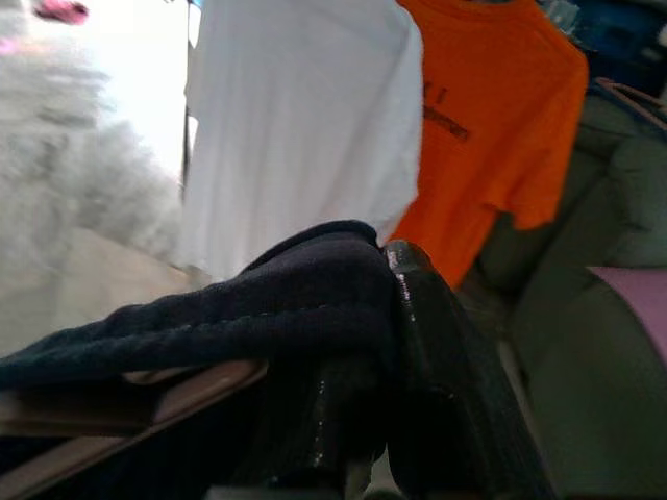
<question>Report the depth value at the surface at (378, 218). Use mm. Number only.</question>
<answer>631</answer>
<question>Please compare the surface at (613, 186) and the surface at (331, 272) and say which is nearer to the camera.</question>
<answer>surface at (331, 272)</answer>
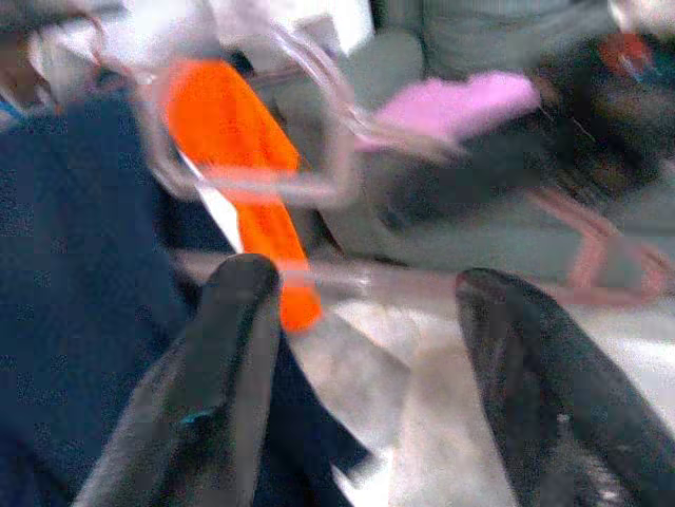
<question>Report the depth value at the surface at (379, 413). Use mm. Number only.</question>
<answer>898</answer>
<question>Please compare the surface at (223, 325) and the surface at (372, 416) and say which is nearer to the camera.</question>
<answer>surface at (223, 325)</answer>
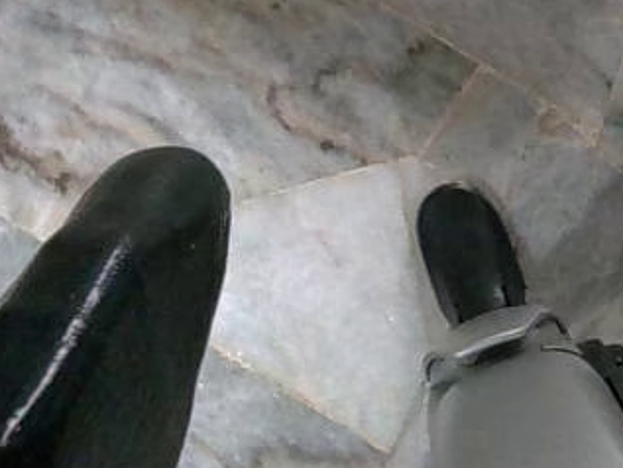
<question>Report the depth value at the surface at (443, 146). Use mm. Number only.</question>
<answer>624</answer>
